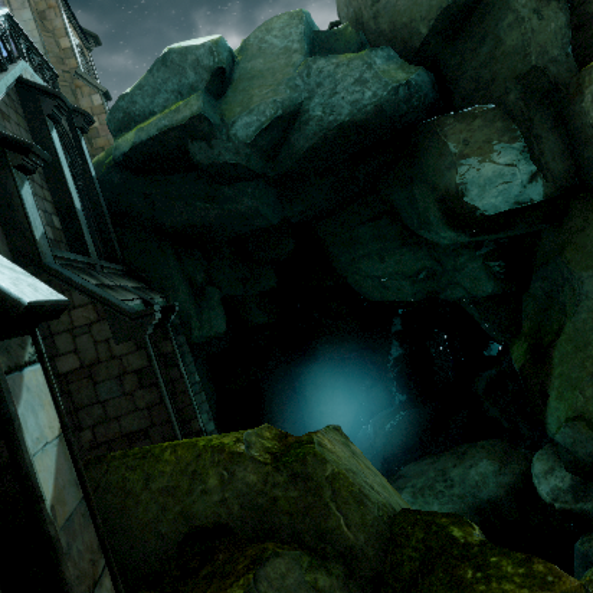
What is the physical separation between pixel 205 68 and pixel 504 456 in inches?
587

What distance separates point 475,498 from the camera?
1472 cm

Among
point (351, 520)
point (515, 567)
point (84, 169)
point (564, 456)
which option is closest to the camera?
point (515, 567)

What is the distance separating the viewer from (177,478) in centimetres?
421

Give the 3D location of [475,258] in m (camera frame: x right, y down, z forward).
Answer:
(5.19, -1.14, 13.44)

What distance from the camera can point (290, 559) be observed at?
147 inches

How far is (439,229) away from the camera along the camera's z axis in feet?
41.9

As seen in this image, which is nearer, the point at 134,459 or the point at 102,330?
the point at 134,459

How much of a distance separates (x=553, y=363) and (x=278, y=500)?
898 centimetres

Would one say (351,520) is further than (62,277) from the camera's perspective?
No

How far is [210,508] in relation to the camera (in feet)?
13.4

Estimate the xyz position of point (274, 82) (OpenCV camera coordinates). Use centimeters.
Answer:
(-59, -555, 1164)

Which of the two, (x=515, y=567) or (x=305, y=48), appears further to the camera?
(x=305, y=48)

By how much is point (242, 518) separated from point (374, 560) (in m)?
1.19

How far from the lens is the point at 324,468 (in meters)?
4.34

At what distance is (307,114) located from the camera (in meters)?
11.7

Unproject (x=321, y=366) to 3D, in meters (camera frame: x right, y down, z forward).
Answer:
(1.30, 3.63, 24.59)

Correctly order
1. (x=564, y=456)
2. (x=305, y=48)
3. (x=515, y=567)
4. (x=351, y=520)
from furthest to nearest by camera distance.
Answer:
(x=305, y=48), (x=564, y=456), (x=351, y=520), (x=515, y=567)

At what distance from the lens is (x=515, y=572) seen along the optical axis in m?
3.67

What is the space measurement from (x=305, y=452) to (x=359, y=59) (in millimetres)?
9902

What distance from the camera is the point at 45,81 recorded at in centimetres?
1312

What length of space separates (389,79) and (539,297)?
6872mm

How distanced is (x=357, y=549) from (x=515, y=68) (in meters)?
10.2
